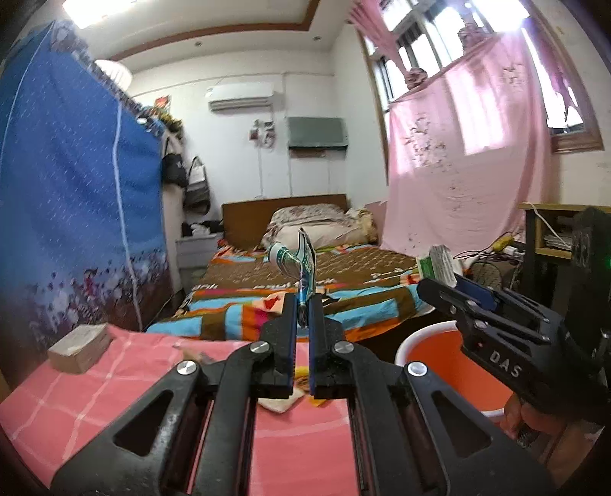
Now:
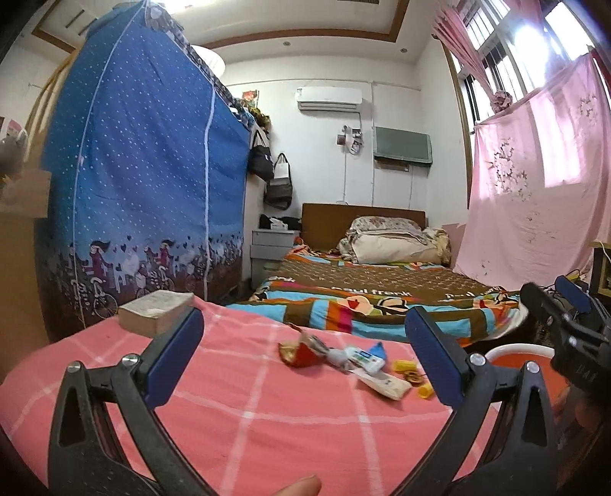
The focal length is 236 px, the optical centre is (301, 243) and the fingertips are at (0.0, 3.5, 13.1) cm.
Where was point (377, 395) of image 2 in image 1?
[264, 410]
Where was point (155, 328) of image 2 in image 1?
[77, 365]
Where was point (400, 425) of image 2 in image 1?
[287, 439]
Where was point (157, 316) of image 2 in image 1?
[75, 353]
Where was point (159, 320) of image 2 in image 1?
[78, 357]
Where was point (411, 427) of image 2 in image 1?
[299, 441]
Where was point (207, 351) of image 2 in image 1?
[119, 379]
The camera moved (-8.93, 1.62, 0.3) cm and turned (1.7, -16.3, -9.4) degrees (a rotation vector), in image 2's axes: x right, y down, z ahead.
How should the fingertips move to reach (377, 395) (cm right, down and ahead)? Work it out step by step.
In image 1: (264, 410)
Lens distortion: too large to triangulate
Depth by eye: about 19.8 cm
Right of the camera: about 8.0 cm
Down from the camera: about 15.9 cm
From the fingertips = (right, down, depth) - fingertips = (8.0, 15.9, 19.8) - (0.0, 3.5, 13.1) = (8.0, 12.4, 6.7) cm
Between the fingers? no
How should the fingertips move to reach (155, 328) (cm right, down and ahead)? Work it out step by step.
In image 1: (77, 365)
Lens distortion: too large to triangulate
Depth by eye: about 27.4 cm
Right of the camera: about -20.9 cm
Down from the camera: about 12.2 cm
From the fingertips = (right, down, depth) - fingertips = (-20.9, 12.2, 27.4) - (0.0, 3.5, 13.1) = (-20.9, 8.7, 14.3) cm
Between the fingers? no
